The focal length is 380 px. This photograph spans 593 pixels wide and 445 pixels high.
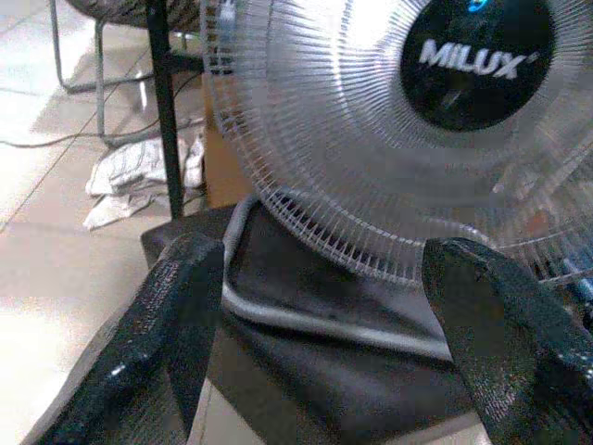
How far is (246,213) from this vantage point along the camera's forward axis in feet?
1.822

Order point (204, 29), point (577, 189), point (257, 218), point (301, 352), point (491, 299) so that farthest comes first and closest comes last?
point (257, 218) > point (301, 352) > point (204, 29) > point (577, 189) > point (491, 299)

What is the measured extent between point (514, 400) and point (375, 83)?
249 mm

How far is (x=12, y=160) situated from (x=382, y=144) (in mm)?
1095

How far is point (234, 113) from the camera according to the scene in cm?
36.3

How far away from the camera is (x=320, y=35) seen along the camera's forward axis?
28.4 cm

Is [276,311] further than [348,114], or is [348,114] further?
[276,311]

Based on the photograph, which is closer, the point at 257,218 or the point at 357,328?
the point at 357,328

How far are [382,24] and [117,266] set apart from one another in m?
0.782

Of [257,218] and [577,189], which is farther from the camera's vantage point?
[257,218]

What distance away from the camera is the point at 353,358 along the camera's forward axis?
431mm

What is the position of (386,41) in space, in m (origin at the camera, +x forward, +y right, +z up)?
(0.261, 0.063, 0.124)

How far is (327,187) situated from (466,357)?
0.875 ft

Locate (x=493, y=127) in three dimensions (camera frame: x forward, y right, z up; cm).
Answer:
(25.6, 13.5, 6.3)

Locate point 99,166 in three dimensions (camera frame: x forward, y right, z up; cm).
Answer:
(101.2, -53.3, 14.3)

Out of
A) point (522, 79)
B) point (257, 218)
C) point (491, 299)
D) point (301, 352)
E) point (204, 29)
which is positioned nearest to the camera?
point (491, 299)

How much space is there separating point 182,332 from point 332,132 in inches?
10.53

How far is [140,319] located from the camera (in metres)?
0.062

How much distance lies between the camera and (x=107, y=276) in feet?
2.692

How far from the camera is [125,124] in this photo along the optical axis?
117.3 centimetres

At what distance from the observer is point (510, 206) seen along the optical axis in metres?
0.297

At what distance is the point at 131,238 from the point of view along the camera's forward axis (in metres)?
0.893

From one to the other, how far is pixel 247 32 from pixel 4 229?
0.861 metres
